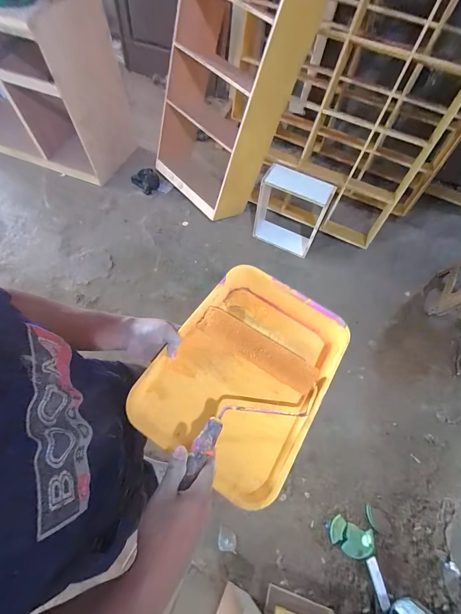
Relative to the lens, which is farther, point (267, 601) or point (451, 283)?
point (451, 283)

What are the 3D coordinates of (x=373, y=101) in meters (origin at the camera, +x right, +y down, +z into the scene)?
(0.966, -1.391, 1.918)

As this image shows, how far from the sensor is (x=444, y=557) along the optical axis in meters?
1.226

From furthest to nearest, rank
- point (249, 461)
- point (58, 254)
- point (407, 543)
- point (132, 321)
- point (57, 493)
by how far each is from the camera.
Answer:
point (58, 254) → point (407, 543) → point (132, 321) → point (249, 461) → point (57, 493)

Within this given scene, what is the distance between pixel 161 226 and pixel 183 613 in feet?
6.690

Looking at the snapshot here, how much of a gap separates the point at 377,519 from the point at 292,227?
1713mm

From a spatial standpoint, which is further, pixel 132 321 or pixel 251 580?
pixel 251 580

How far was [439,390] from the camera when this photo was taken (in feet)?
5.005

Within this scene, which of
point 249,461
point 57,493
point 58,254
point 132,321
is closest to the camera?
point 57,493

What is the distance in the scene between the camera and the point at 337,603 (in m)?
1.122

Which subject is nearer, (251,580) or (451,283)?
(251,580)

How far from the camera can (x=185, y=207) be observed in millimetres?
2042

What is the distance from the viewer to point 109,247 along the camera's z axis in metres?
1.981

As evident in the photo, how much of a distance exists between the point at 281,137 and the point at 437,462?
96.85 inches

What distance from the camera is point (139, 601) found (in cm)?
28.4

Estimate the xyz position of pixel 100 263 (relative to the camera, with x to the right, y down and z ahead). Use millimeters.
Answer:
(-859, -292, 1876)

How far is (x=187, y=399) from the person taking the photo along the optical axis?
51.4cm

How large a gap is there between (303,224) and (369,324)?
0.803 m

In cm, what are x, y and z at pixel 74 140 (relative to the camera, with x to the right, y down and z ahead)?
(-115.7, -123.6, 209.6)

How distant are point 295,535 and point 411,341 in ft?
3.846

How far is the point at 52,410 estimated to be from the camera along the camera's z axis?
30.9 centimetres

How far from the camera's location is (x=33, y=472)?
0.255 meters

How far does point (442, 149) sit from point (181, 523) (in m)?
2.456
